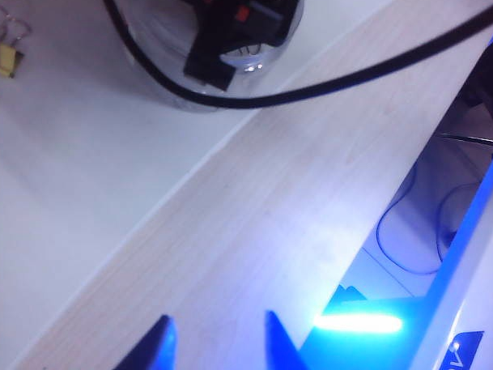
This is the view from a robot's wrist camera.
The separation between the fingertips and the yellow clip near 5,58 measures 0.20 metres.
